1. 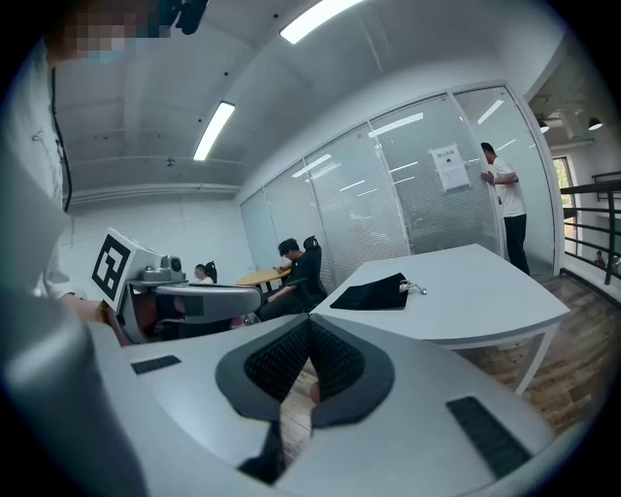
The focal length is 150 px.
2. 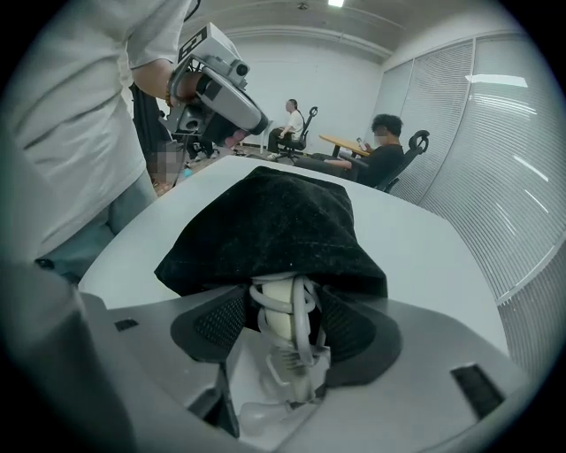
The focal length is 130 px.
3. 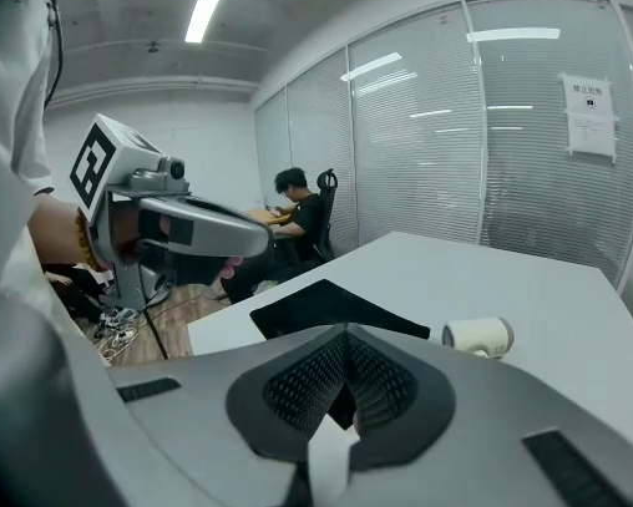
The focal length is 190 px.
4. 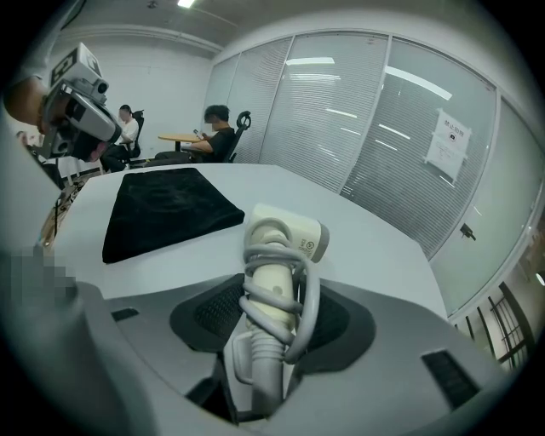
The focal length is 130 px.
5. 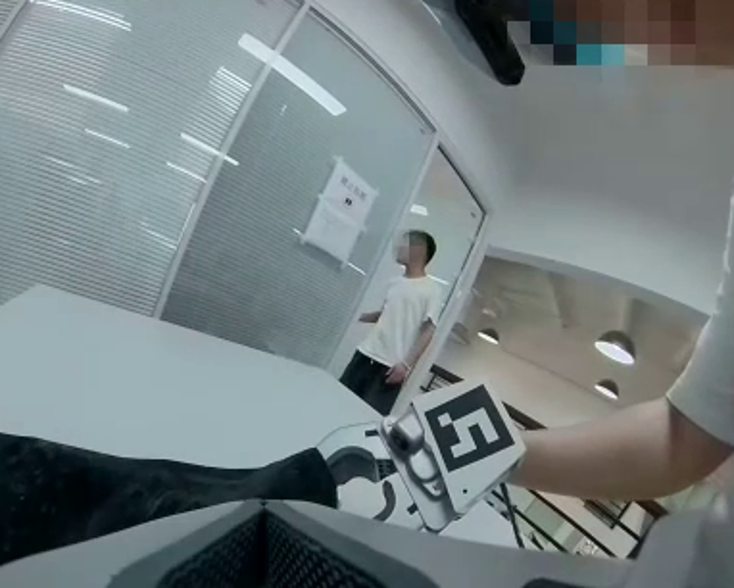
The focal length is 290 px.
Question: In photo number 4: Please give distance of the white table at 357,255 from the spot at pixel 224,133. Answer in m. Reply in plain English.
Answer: About 1.36m.

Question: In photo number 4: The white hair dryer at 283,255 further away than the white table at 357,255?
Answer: Nope

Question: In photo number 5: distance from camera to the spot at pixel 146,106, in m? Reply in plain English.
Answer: The spot at pixel 146,106 sits about 0.87m away.

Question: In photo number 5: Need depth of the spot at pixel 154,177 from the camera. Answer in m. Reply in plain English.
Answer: It's roughly 0.95m from the lens.

